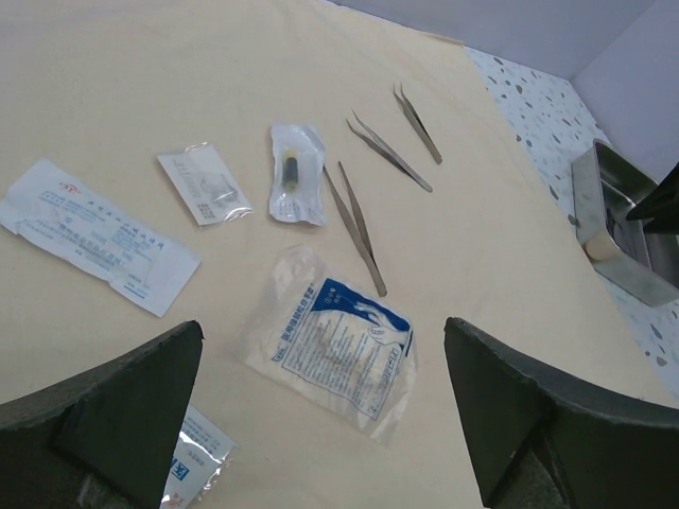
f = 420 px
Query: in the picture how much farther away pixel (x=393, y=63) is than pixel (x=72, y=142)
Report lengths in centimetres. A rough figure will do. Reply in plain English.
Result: I'd say 25 cm.
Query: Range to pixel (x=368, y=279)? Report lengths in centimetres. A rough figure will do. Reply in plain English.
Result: Close to 34 cm.
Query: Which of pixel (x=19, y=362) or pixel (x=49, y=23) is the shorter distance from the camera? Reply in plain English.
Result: Going with pixel (x=19, y=362).
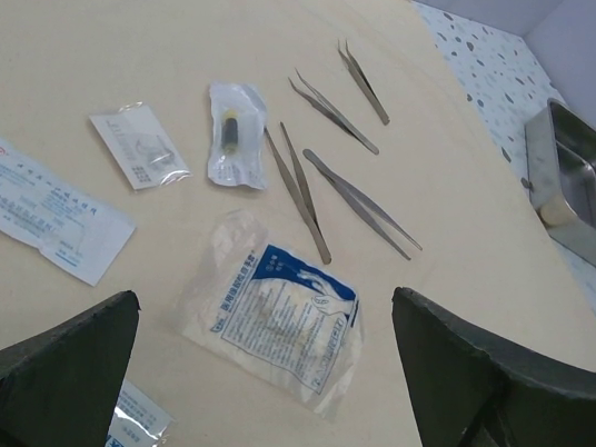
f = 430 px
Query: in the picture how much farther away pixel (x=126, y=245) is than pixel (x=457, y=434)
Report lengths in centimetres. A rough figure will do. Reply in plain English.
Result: I'd say 17 cm.
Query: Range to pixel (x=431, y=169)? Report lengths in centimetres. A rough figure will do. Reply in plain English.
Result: Close to 47 cm.
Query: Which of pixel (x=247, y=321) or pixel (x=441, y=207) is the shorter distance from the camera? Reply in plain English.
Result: Going with pixel (x=247, y=321).
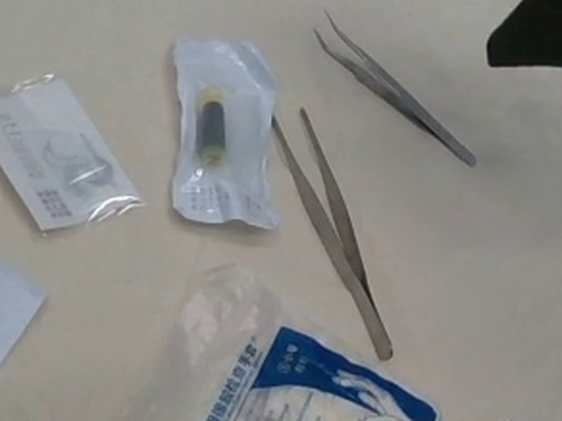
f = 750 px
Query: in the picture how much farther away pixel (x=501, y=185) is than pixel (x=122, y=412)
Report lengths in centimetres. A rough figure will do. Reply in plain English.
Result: I'd say 17 cm.
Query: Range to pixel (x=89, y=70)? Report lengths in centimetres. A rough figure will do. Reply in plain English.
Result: Close to 35 cm.
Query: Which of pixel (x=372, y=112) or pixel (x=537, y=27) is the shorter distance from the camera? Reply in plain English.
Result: Going with pixel (x=537, y=27).
